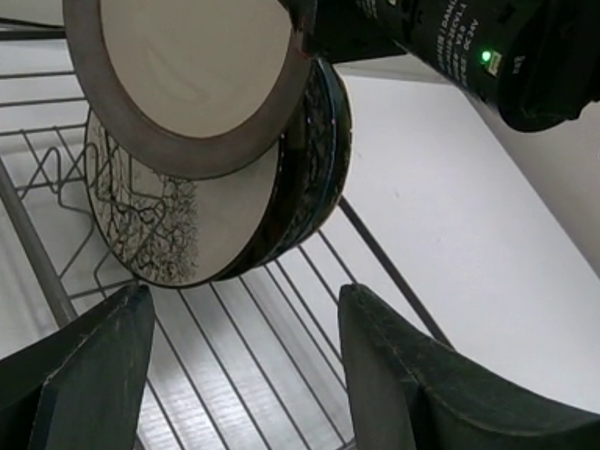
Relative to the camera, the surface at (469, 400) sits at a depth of 3.0 inches.
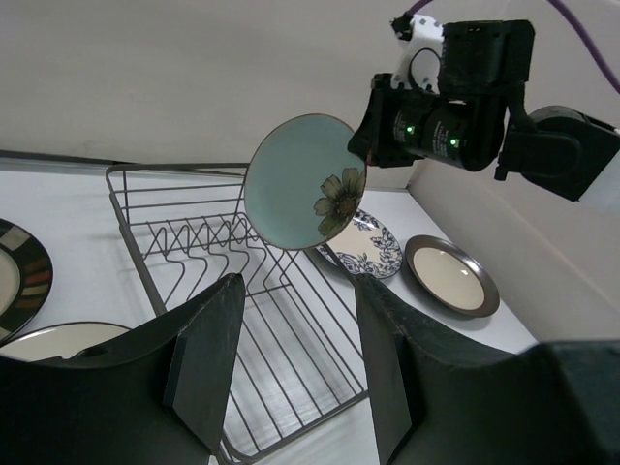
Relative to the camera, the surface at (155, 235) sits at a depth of 22.9 inches.
